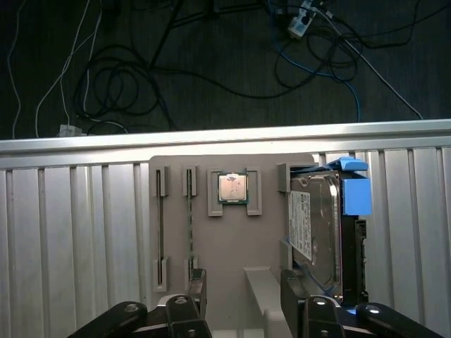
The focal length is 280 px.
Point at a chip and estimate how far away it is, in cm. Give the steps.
Position in the image: (232, 187)
Edge pixels: (233, 172), (233, 203)
Size in pixels = 203 − 172 = 31 px
True size ≈ 3.7 cm
Depth = focal length × true size / size in pixels = 280 × 3.7 / 31 = 33.4 cm
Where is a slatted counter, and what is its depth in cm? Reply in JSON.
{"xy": [70, 239], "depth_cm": 34.4}
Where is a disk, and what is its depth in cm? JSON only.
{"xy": [315, 232], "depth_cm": 24.1}
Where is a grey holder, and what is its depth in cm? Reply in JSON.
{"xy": [211, 253], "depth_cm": 34.3}
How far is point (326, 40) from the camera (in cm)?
121.2
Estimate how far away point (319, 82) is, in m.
1.205
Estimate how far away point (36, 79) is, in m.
1.185
